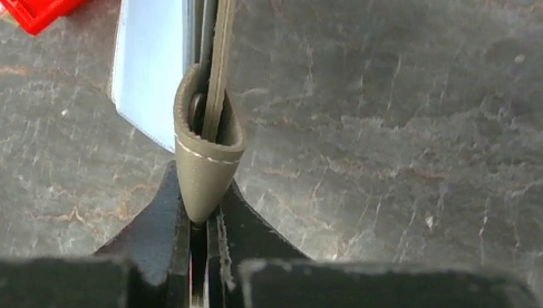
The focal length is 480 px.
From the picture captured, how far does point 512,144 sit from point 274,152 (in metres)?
0.105

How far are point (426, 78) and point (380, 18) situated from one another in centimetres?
4.0

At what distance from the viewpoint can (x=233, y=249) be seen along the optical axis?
0.270 ft

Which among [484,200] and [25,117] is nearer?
[484,200]

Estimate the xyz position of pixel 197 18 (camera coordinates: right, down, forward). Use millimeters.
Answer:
(-16, -29, 101)

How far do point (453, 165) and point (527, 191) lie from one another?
1.08 inches

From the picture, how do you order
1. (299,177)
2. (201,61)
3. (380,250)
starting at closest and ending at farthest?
1. (201,61)
2. (380,250)
3. (299,177)

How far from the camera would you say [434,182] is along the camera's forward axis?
0.214m

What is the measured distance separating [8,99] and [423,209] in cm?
35.4

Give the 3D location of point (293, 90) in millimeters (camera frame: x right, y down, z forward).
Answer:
(11, -34, 256)

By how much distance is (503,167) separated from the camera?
0.203 m

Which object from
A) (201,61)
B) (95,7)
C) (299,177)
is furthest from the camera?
(95,7)

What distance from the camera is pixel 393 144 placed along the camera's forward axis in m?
0.225

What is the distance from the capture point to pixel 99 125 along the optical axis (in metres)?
0.327

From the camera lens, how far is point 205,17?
0.323ft

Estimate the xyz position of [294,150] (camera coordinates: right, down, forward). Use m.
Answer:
(0.011, -0.002, 0.248)

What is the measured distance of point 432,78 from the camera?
8.78 inches

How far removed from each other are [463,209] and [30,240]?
0.287 m

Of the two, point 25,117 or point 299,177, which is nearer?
point 299,177

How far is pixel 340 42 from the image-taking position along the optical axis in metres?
0.249

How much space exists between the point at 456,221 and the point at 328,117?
0.241ft

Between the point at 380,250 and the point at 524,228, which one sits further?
the point at 380,250

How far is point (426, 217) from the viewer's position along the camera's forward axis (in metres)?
0.213
